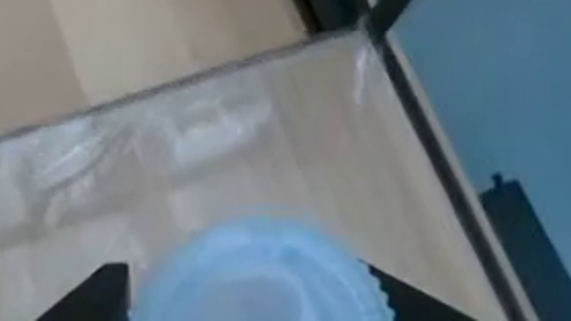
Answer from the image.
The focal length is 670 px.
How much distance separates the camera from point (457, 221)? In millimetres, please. 230
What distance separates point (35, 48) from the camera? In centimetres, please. 25.6
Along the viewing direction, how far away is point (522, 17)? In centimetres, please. 142.2
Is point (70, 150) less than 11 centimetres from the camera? no
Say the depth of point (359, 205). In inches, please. 8.7
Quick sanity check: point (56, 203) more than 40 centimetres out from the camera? no
